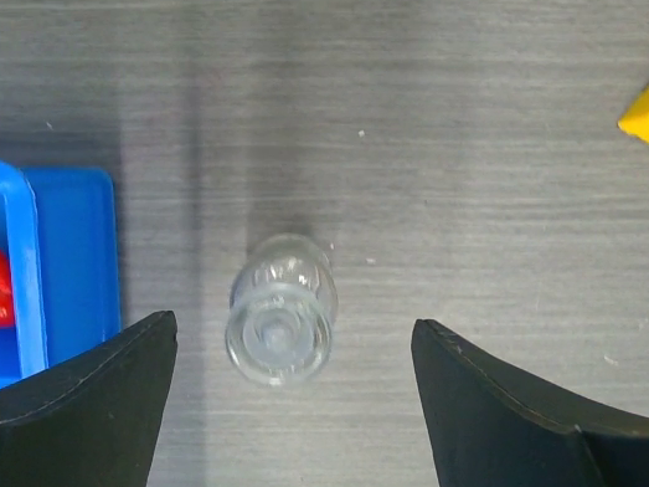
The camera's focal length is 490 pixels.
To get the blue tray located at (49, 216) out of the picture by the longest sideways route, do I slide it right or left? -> right
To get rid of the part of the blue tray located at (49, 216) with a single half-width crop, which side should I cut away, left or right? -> left
